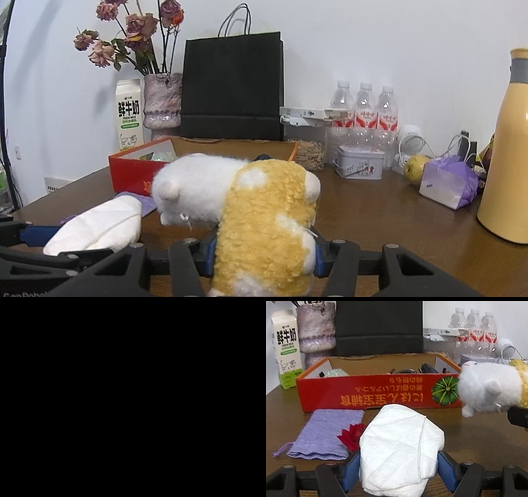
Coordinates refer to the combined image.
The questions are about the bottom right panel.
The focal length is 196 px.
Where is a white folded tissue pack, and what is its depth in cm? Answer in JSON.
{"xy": [401, 450], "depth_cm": 15.1}
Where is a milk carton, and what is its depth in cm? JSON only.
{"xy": [286, 349], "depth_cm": 47.6}
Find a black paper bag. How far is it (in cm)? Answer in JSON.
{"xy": [378, 313], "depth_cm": 51.5}
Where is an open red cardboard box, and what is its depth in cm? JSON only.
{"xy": [375, 394], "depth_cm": 35.8}
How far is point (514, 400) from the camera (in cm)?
17.3
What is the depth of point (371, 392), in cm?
35.6
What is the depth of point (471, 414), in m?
0.186
